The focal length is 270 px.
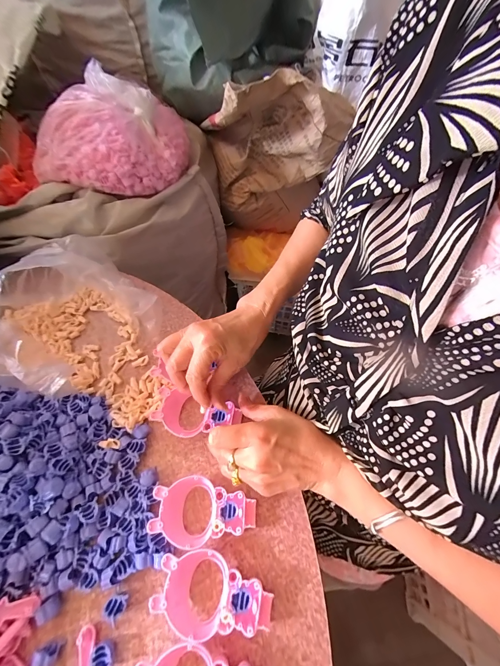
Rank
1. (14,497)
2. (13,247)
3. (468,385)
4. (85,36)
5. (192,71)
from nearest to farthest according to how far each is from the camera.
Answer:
(468,385) < (14,497) < (13,247) < (192,71) < (85,36)

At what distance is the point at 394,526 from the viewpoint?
23.4 centimetres

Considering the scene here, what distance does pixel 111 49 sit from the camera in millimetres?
855

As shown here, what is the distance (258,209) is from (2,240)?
55.5 centimetres

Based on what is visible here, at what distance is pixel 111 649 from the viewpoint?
234 mm

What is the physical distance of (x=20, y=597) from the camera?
0.250 meters

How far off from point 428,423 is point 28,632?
38.2 cm

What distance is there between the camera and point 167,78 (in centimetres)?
68.8

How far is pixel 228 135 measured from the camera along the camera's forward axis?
29.32 inches

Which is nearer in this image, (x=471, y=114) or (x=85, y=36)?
(x=471, y=114)

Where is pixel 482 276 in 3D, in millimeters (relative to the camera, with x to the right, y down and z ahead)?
(114, -28, 133)

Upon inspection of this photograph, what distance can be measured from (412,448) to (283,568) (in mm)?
186

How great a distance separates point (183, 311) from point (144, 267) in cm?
19.6

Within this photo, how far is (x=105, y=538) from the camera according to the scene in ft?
0.878

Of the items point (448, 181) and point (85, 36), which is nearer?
point (448, 181)

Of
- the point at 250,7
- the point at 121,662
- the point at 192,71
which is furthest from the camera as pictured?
the point at 192,71

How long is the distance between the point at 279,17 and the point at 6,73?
0.599 metres

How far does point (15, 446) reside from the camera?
0.289m

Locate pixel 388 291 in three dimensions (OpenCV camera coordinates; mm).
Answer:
(91, -27, 176)

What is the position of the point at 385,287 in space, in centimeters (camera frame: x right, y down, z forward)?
(8.9, -3.0, 17.7)

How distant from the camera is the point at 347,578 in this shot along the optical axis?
38.0 centimetres

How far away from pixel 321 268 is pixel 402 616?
1084mm

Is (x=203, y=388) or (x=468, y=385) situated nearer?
(x=468, y=385)
